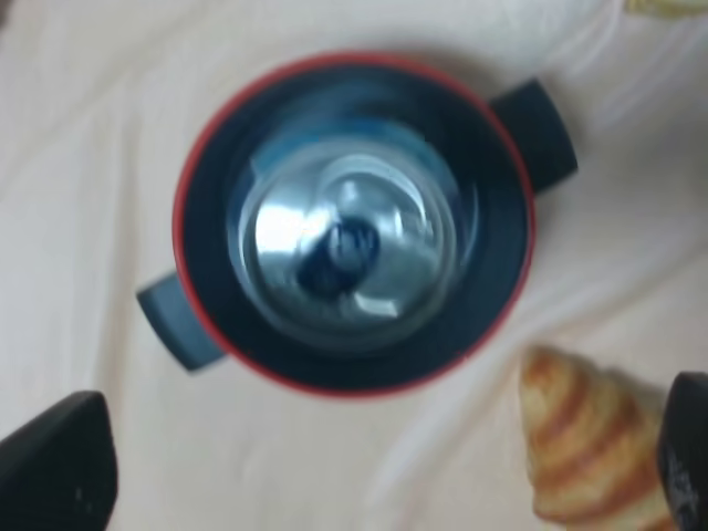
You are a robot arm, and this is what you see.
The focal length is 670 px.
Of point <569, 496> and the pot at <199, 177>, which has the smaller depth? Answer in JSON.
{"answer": "pot at <199, 177>"}
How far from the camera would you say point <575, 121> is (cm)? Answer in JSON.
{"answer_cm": 33.5}
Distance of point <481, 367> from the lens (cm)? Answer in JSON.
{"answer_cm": 36.2}
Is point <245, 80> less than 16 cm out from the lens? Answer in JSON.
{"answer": false}
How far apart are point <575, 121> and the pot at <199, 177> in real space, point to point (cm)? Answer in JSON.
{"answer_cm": 18.5}
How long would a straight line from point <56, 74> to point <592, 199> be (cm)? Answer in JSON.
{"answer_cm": 27.0}
